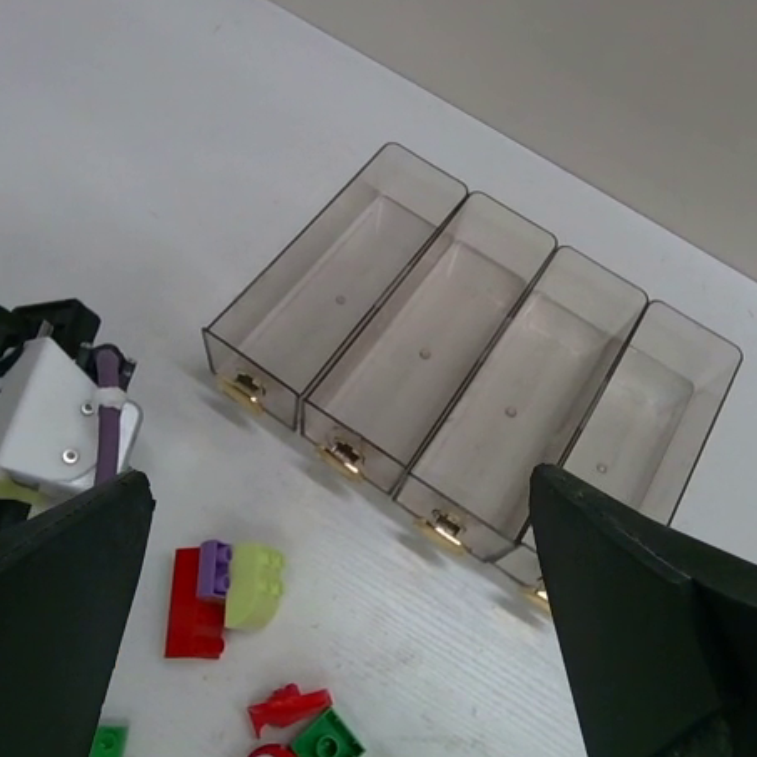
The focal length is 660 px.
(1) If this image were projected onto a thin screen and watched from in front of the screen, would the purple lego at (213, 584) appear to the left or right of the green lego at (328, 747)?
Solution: left
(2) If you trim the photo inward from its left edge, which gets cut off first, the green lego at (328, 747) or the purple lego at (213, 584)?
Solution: the purple lego
